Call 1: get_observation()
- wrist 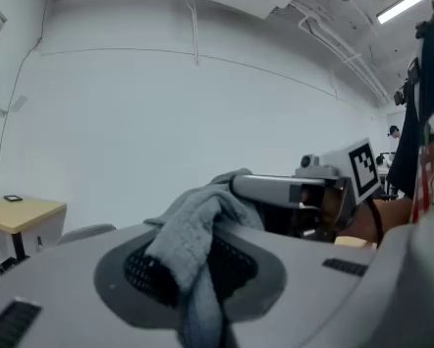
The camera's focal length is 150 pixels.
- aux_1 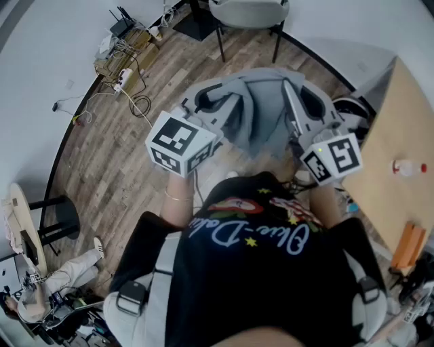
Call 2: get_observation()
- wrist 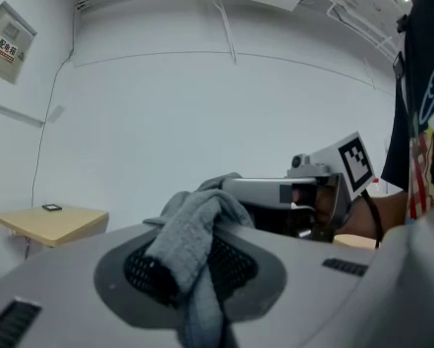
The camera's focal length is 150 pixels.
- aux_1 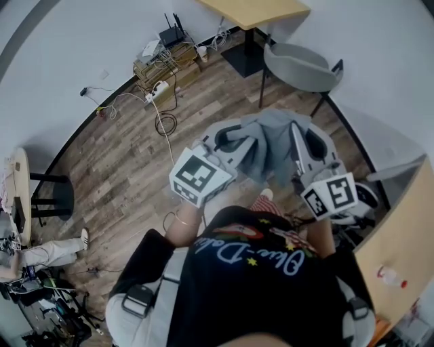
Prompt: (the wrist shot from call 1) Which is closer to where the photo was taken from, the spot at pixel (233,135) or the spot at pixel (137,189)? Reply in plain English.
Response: Pretty sure it's the spot at pixel (137,189).

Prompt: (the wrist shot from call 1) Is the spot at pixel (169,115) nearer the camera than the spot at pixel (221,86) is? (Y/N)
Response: Y

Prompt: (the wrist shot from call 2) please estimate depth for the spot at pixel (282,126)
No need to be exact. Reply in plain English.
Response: Depth: 1.27 metres.

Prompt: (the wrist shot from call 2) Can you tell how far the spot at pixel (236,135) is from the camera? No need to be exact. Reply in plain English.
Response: Looks like 1.18 metres.

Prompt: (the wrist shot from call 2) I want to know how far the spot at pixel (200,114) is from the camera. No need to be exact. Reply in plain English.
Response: Roughly 1.10 metres from the viewpoint.

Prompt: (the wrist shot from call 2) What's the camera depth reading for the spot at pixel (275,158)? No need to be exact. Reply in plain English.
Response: 1.26 metres or so.

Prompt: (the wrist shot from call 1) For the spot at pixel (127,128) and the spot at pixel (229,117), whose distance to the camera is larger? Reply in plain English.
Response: The spot at pixel (229,117) is the farther one.

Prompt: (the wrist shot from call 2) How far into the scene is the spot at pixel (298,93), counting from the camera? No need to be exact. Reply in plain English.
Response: Roughly 1.31 metres.

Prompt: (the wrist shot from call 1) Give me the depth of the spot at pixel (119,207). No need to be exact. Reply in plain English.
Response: I'd say 1.02 metres.

